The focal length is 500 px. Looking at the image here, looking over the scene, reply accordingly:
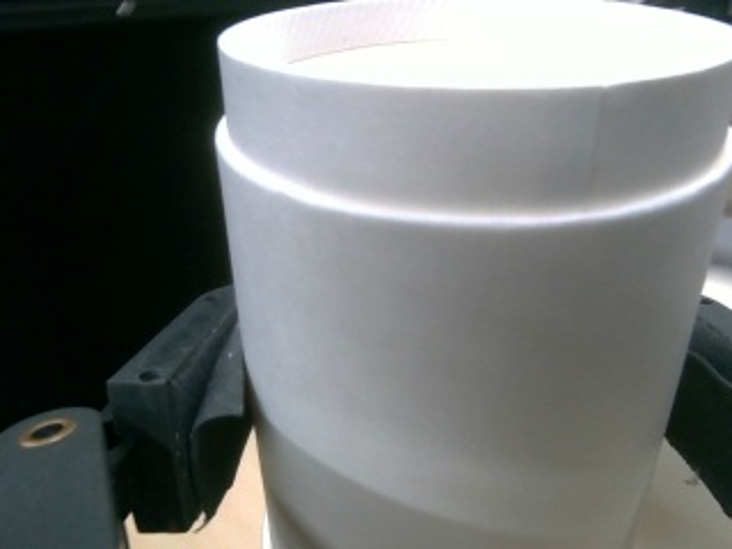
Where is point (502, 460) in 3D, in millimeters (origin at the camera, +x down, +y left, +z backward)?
(22, -16, -56)

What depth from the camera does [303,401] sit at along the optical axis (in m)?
0.06

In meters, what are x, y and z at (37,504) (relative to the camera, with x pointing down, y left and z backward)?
(0.024, 0.034, -0.054)

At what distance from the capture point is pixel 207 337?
0.255 feet

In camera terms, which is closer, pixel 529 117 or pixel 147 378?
pixel 529 117

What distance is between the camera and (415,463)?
58 mm

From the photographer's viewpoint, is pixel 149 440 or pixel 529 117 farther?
pixel 149 440

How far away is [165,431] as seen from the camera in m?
0.07

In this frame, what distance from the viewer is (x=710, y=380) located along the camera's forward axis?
0.07m

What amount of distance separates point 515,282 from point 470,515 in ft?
0.10

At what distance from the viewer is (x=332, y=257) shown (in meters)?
0.05

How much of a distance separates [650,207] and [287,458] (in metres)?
0.05

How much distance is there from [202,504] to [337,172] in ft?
0.18

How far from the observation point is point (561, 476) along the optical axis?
59mm

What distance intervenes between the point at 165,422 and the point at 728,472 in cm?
8.0

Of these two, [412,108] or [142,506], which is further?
[142,506]

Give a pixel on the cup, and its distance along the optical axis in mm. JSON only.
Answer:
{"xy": [467, 344], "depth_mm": 50}

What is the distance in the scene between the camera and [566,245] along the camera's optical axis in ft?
0.14
